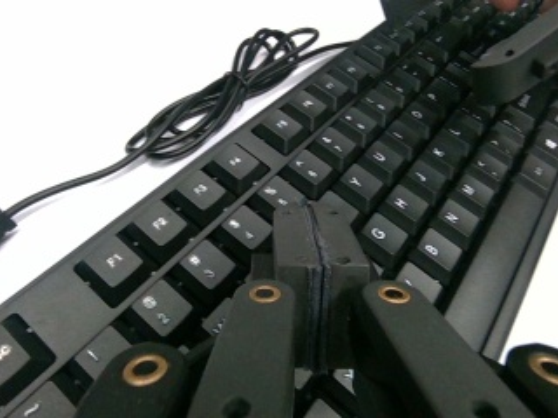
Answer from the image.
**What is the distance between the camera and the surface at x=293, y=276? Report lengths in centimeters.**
~7.5 centimeters.

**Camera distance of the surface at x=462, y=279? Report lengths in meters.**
~0.137 meters.

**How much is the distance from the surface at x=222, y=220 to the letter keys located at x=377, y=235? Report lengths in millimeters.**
~56 millimeters.

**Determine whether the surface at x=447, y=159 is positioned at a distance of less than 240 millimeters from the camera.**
Yes.

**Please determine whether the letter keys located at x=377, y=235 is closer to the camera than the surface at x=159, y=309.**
No.

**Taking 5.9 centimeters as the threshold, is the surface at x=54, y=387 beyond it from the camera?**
Yes.

